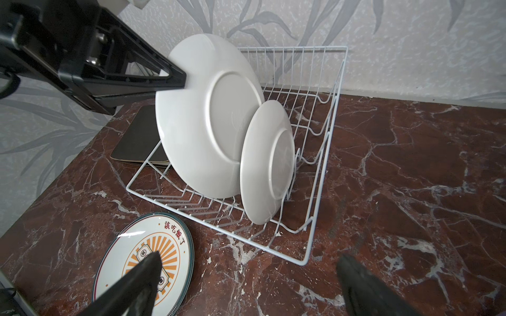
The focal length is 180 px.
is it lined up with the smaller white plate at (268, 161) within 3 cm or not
No

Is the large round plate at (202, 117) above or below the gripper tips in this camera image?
Above

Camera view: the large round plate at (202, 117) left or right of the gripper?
Left

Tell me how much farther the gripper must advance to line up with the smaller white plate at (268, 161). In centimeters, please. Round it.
Roughly 16 cm

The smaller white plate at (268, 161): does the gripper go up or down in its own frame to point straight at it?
Down

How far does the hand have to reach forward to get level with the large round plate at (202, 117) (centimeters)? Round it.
Roughly 13 cm

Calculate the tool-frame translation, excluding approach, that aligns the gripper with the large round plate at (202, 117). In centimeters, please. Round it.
Left by 5 cm, then up by 4 cm

